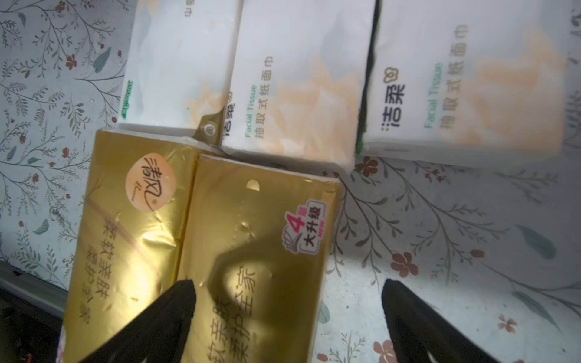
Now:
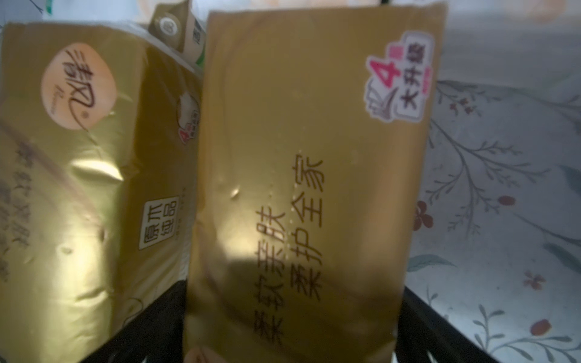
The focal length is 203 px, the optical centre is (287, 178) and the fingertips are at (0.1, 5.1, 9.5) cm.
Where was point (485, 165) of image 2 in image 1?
[457, 223]
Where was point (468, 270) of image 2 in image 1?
[450, 313]
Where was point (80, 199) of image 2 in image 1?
[146, 261]
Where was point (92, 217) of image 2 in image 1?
[154, 274]
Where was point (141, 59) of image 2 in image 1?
[193, 161]
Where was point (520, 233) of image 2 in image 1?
[491, 281]
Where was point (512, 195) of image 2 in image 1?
[481, 249]
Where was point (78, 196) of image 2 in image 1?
[145, 259]
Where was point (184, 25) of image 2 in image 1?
[220, 126]
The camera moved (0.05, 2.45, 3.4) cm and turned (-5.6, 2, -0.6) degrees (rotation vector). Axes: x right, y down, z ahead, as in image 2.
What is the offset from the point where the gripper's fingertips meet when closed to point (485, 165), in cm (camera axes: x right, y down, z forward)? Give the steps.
Same point in image 1: (457, 223)
Lens distortion: small
Without the rotation = (457, 223) rotated by (5.6, -2, 0.6) degrees = (442, 203)
Disparity in x = 442 - 485 = -43 px
Pixels from centre = 442 - 287 = 155 px
Depth = (focal length × move right - pixels from centre × move ahead) / disparity = (203 × 0.05 - 155 × 3.4) / (-43) = (10.15 - 527) / (-43) = -516.85 / (-43) = 12.0 cm
Right of the camera = (x - centre x) × depth / focal length = (485 - 287) × 12.0 / 203 = 11.7 cm
Down from the camera = (y - centre y) × depth / focal length = (165 - 178) × 12.0 / 203 = -0.8 cm
Offset = (right, down, depth) - fingertips = (11.7, -0.8, 12.0) - (0.1, 5.1, 9.5) = (11.6, -5.9, 2.5) cm
Between the fingers? no
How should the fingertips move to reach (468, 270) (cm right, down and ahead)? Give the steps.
Same point in image 1: (450, 313)
Lens distortion: small
Without the rotation = (450, 313) rotated by (5.6, -2, 0.6) degrees = (429, 285)
Disparity in x = 429 - 468 = -39 px
Pixels from centre = 429 - 287 = 142 px
Depth = (focal length × move right - pixels from centre × move ahead) / disparity = (203 × 0.05 - 142 × 3.4) / (-39) = (10.15 - 482.8) / (-39) = -472.65 / (-39) = 12.1 cm
Right of the camera ≈ 10.8 cm
Down from the camera ≈ 5.1 cm
Offset = (right, down, depth) - fingertips = (10.8, 5.1, 12.1) - (0.1, 5.1, 9.5) = (10.7, 0.0, 2.6) cm
Between the fingers? no
